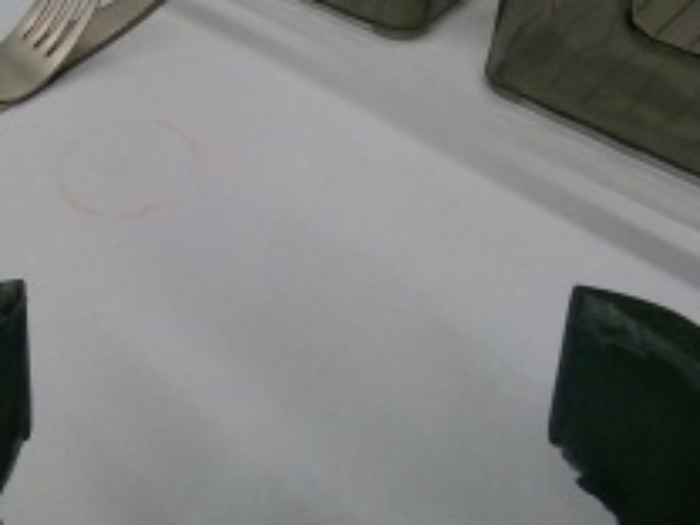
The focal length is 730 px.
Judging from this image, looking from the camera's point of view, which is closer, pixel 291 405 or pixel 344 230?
pixel 291 405

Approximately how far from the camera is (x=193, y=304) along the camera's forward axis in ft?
0.543

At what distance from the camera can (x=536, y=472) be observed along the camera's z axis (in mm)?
144

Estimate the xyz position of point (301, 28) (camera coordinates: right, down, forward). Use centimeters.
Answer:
(-1.7, -7.6, 24.0)

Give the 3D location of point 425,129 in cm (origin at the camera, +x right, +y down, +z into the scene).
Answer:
(2.0, -3.7, 20.9)

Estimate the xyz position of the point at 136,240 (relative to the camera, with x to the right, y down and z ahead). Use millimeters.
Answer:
(-53, -6, 177)

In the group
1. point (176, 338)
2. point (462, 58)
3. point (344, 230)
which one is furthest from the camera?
point (462, 58)

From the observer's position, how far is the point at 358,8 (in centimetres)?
23.9

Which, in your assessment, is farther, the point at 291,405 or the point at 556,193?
the point at 556,193

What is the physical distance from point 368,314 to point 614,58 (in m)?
0.091

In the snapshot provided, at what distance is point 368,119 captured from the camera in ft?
0.692

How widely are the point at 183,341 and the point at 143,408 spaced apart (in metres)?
0.018

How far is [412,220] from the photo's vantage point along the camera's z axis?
0.186 m

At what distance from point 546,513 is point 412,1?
0.155m

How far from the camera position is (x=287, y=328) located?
0.533 feet

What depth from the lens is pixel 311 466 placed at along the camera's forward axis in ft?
0.464

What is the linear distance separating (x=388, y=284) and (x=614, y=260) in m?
0.052

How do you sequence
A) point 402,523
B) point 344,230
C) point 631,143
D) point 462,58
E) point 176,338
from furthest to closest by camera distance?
point 462,58
point 631,143
point 344,230
point 176,338
point 402,523

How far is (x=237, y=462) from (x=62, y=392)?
0.135 feet

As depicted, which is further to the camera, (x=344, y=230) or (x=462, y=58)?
(x=462, y=58)

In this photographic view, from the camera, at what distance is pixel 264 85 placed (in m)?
0.220

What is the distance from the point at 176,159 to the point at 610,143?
115mm

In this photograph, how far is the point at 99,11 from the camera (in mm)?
240
